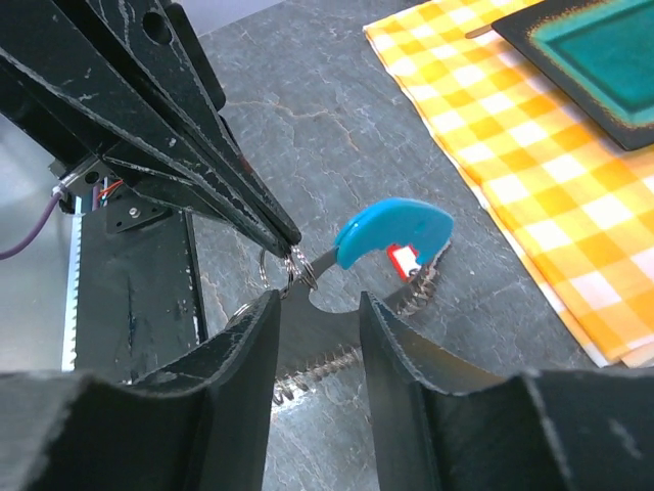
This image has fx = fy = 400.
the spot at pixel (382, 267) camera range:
328 mm
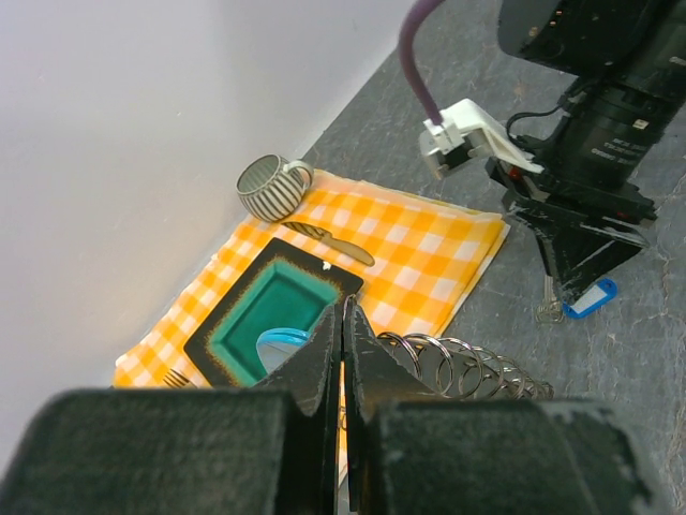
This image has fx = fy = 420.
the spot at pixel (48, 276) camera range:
599 mm
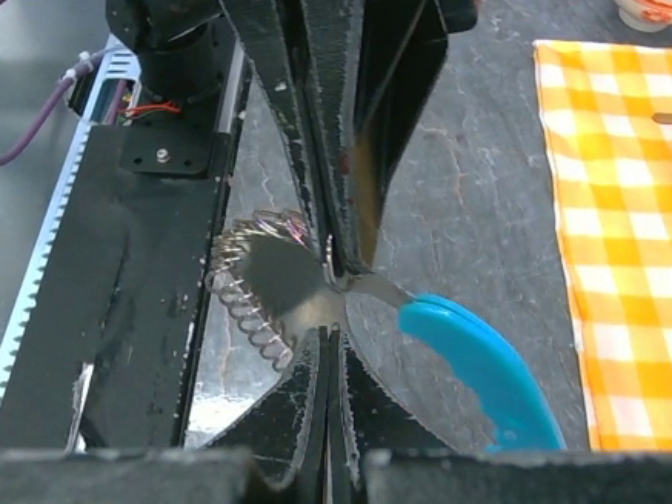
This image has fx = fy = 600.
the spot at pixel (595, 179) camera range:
477 mm
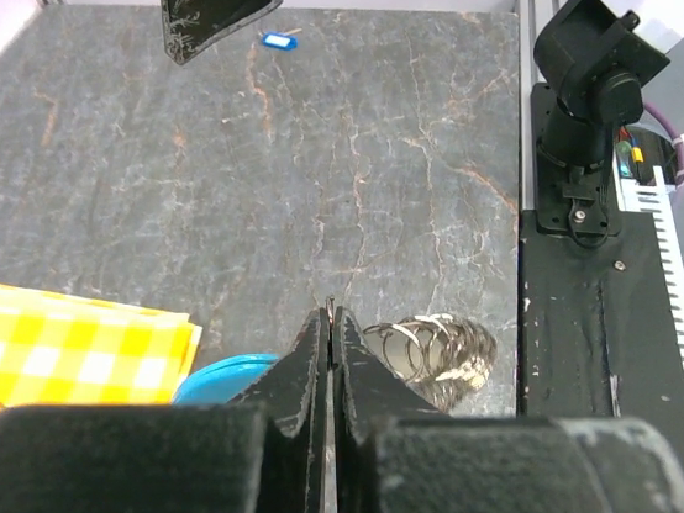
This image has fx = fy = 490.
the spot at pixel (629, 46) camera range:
342 mm
